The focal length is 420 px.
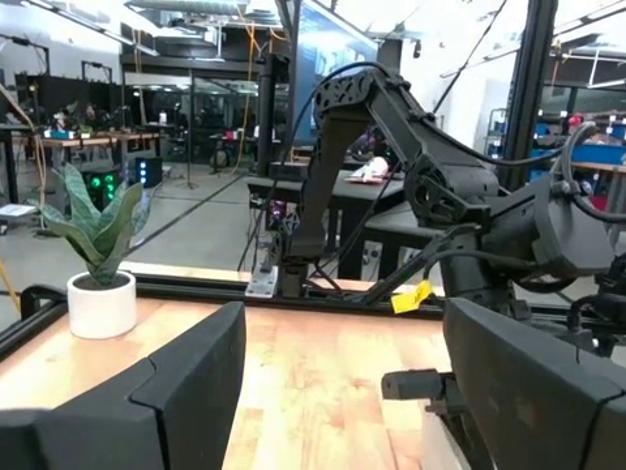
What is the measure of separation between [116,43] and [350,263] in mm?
5274

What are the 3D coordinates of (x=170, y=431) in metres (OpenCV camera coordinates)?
(-0.021, 0.029, 0.061)

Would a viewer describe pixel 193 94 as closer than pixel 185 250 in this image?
No

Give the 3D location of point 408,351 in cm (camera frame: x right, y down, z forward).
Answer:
(14.7, 18.0, 65.2)

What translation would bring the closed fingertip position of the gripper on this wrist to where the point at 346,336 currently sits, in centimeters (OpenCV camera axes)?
(4.6, 14.4, 57.8)

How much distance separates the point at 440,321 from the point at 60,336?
2.048 feet

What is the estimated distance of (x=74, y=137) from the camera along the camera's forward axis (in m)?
4.46

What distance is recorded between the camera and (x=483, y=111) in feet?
15.02

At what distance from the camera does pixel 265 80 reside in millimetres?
1368

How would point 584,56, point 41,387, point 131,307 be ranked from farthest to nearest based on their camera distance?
1. point 584,56
2. point 131,307
3. point 41,387

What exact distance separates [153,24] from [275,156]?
15.461ft

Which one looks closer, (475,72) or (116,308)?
(116,308)

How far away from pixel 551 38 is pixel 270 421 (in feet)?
2.27

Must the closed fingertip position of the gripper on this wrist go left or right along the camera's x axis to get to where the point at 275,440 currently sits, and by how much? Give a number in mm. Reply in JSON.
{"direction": "left", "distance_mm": 47}

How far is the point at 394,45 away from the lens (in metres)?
4.96

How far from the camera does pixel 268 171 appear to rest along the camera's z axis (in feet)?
4.66

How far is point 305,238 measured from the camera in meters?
0.73

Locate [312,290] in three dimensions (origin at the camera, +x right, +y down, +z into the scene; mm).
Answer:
(-2, 106, 805)

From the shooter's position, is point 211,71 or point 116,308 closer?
point 116,308

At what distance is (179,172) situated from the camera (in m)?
5.69

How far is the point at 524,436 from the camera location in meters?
0.07

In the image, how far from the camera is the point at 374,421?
1.609 ft

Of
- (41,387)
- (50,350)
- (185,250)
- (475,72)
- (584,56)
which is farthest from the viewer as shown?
(584,56)

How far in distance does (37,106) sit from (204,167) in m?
2.08

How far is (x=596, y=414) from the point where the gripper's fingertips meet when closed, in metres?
0.06

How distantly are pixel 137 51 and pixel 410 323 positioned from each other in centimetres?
560.6

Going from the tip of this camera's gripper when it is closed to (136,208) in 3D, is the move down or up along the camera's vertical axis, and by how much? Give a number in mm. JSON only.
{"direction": "up", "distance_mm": 59}
